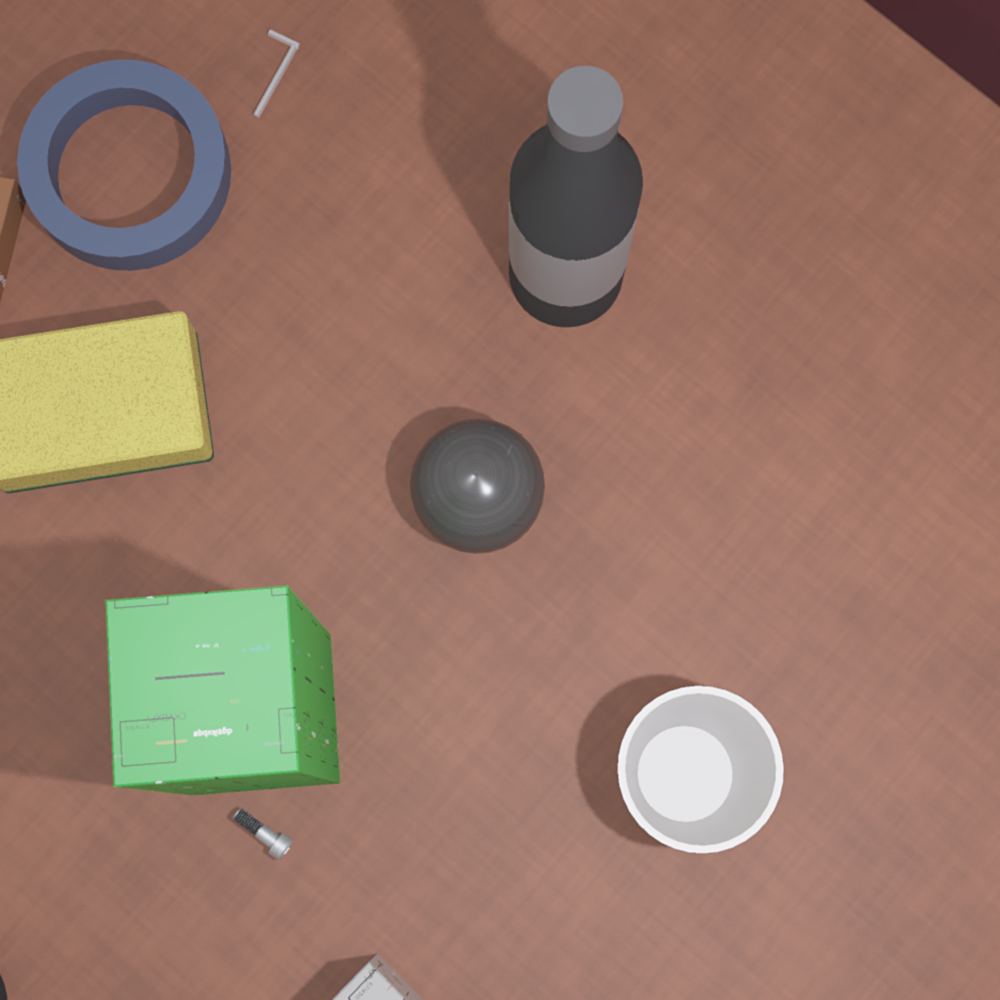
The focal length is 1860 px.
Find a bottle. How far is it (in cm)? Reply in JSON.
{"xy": [573, 203], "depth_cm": 80.3}
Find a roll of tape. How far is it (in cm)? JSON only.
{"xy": [99, 97], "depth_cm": 96.8}
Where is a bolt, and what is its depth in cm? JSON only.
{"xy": [264, 834], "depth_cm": 90.9}
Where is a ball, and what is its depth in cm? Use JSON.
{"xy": [477, 486], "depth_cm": 88.2}
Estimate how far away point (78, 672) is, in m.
0.933
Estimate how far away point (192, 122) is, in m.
0.959
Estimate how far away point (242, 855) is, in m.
0.917
